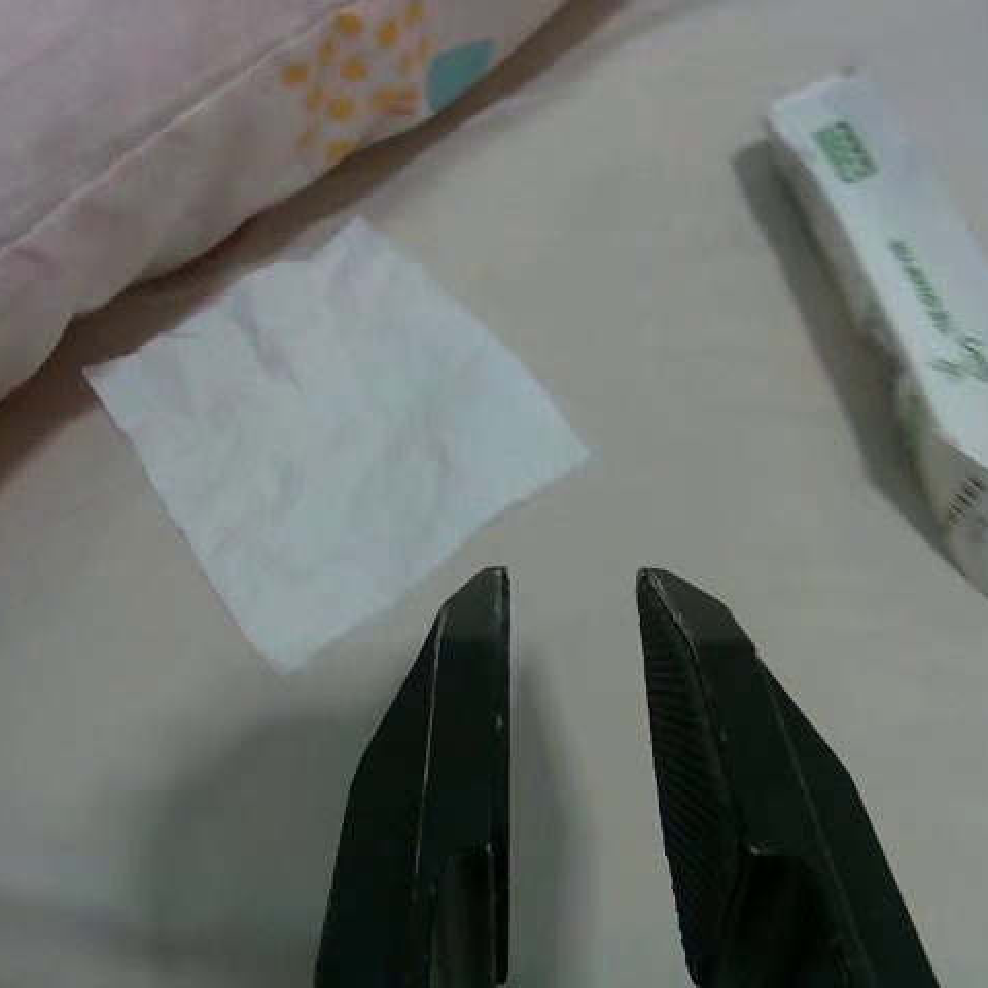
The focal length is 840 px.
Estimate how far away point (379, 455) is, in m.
0.222
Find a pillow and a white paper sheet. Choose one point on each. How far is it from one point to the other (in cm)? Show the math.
Pillow: at (48, 153), depth ≈ 17.4 cm
White paper sheet: at (332, 422), depth ≈ 22.6 cm
Difference in the image plane ≈ 7.2 cm
Depth difference = 22.6 − 17.4 = 5.2 cm
Straight-line distance = √(difference in the image plane² + depth difference²) = √(7.2² + 5.2²) = 8.9 cm
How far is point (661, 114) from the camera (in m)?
0.293
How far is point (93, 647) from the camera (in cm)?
20.3
